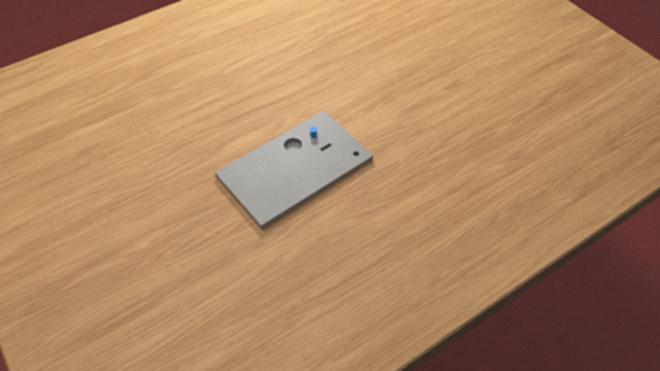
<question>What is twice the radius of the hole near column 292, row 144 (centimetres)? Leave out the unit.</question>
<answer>2.0</answer>
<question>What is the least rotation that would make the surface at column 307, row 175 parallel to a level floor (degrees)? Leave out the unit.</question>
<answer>0</answer>
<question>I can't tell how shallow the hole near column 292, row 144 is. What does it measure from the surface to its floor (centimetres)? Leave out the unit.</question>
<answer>0.8</answer>
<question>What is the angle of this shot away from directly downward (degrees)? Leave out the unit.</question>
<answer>38</answer>
